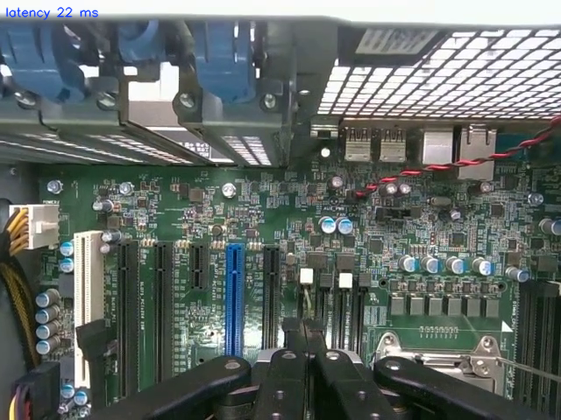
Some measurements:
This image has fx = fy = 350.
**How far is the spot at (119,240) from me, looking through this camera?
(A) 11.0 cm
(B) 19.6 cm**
B

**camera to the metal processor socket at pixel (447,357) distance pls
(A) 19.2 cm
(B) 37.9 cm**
A

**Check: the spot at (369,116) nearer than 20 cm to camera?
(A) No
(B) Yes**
B

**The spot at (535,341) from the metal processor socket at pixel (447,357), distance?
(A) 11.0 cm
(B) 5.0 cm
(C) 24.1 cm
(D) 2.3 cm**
B

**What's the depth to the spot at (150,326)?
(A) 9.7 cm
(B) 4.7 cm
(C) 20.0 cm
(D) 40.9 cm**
C

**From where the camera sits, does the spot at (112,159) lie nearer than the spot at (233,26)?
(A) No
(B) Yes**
A

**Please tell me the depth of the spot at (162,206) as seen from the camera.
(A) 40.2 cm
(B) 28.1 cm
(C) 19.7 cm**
C

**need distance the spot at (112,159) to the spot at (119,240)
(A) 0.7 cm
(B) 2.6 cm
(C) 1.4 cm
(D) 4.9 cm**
D

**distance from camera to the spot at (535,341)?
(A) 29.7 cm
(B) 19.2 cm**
B

